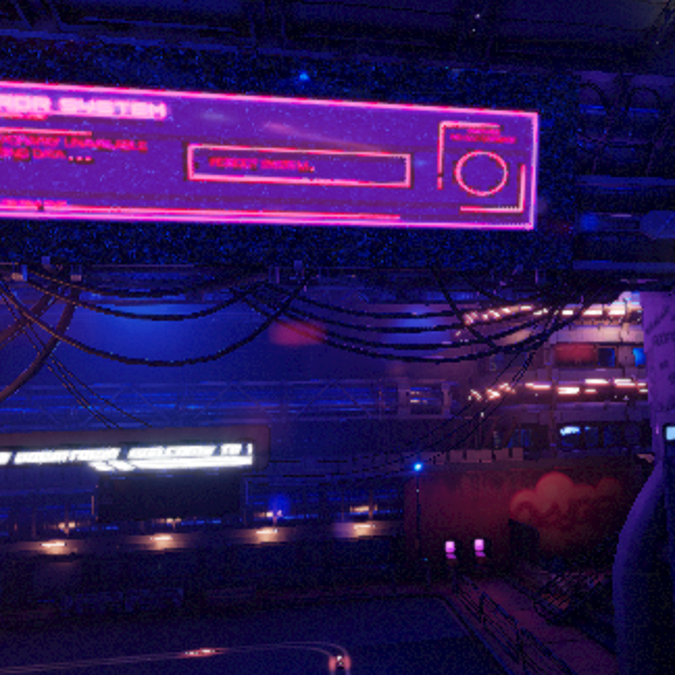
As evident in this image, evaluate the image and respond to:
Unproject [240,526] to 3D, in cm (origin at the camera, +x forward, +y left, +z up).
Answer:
(3870, 505, -1051)

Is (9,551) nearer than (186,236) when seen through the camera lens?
No

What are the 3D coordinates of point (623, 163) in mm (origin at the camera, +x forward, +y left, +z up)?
(14989, -6861, 4177)

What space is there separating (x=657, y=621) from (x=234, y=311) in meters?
29.7

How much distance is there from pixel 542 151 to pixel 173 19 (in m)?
8.13

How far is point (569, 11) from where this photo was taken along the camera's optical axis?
13442 millimetres

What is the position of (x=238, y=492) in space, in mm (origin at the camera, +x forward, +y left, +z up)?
(13100, 1746, -2925)

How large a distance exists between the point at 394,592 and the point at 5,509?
19793 mm

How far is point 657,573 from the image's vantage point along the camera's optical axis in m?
16.6

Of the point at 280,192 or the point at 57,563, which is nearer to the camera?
the point at 280,192

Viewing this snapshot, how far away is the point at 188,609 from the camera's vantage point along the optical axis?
3202 centimetres

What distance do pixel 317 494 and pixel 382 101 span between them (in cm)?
2600

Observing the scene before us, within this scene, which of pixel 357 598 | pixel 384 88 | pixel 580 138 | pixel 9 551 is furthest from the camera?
pixel 9 551

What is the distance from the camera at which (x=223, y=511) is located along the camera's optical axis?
13049 mm

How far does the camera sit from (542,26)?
13.9 m

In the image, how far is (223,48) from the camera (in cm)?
1468

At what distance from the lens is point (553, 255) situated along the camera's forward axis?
1491 centimetres

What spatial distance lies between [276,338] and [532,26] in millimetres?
47523

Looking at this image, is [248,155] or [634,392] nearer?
[248,155]

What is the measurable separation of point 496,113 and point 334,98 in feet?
11.7

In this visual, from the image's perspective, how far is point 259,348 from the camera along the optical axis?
197 ft

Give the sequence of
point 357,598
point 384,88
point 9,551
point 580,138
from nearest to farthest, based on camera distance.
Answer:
point 384,88 < point 580,138 < point 357,598 < point 9,551

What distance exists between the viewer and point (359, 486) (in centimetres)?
3707
